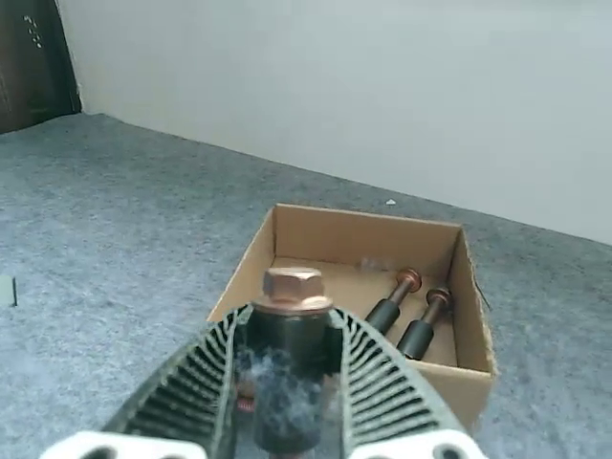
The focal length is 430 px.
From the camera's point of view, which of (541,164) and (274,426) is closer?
(274,426)

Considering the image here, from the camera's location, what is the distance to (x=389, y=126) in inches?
18.65

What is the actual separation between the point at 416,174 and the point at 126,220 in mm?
310

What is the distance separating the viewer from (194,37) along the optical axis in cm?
54.7

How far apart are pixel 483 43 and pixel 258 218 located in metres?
0.27

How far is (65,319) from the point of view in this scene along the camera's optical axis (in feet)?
1.01

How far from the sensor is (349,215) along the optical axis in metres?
0.35

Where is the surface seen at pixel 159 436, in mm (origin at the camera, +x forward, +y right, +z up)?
(77, -28, -37)

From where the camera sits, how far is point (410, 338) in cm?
27.8

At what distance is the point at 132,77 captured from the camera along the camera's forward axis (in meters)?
0.64

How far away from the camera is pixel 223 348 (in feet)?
0.34

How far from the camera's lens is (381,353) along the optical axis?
101mm

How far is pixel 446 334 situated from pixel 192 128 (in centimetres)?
47.0

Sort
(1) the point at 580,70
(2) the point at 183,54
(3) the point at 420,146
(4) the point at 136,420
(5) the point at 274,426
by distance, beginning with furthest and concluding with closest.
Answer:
(2) the point at 183,54
(3) the point at 420,146
(1) the point at 580,70
(5) the point at 274,426
(4) the point at 136,420

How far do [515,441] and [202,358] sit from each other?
0.21m

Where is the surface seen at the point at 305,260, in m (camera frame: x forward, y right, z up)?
(0.372, -0.011, -0.027)

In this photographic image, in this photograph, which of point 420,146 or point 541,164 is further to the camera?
point 420,146

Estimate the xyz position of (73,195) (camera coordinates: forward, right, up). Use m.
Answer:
(0.473, -0.267, 0.038)

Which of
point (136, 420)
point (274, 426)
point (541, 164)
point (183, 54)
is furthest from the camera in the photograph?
point (183, 54)

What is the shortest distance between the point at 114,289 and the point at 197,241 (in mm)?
86

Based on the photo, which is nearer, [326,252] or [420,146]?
[326,252]

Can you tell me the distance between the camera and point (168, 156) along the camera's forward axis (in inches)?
22.72

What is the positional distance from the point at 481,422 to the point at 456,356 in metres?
0.05
